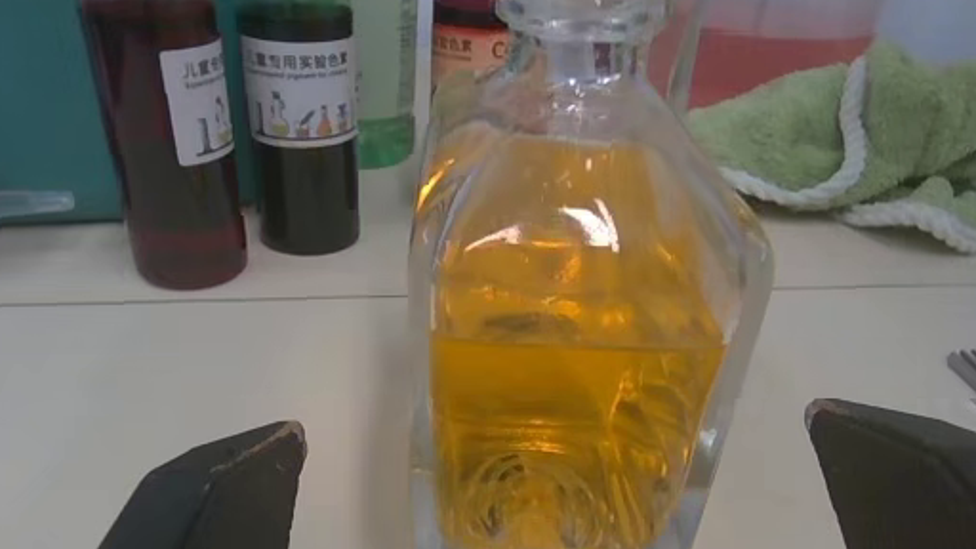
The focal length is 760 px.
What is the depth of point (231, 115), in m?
0.26
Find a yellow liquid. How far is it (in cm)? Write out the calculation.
Pixel: (576, 338)
Edge pixels: (431, 364), (719, 364)
Size in pixels = 719 - 431 = 288 px
Actual size ≈ 4.5 cm
Depth = focal length · actual size / size in pixels = 760 · 4.5 / 288 = 11.9 cm
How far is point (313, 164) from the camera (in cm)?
26.4
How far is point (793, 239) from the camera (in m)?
0.32
